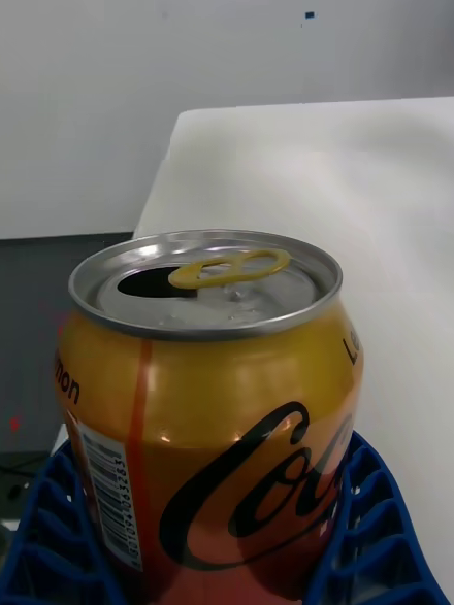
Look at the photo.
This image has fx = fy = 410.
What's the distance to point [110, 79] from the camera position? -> Close to 5.1 ft.
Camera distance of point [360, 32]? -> Roughly 4.5 ft from the viewpoint.
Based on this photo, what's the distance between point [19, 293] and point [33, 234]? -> It comes to 1.2 ft.
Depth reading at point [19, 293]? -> Estimated at 6.1 ft.
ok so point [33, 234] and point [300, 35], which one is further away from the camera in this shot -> It would be point [33, 234].
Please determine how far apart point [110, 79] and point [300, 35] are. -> About 2.4 ft.
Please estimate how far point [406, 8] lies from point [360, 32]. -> About 0.5 ft apart.
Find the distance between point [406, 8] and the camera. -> About 4.3 ft from the camera.
